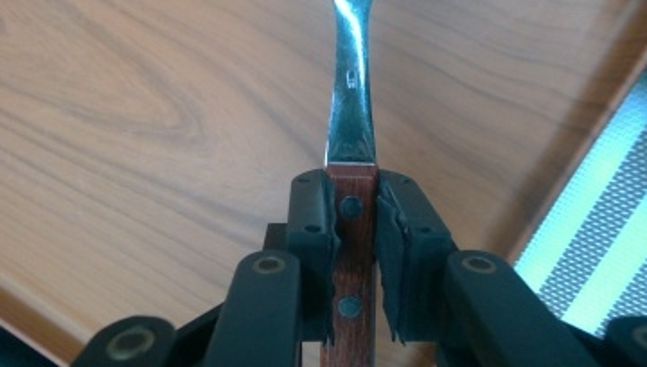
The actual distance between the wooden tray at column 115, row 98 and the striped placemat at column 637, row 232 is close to 8.0 inches.
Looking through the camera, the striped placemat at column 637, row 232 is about 5.2 inches away.
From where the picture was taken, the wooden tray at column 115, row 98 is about 6.4 inches away.
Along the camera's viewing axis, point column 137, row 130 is 6.4 inches out.
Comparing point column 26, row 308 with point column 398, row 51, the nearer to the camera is point column 398, row 51.
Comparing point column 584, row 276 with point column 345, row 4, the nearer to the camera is point column 345, row 4.
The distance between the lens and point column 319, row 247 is 3.0 inches.
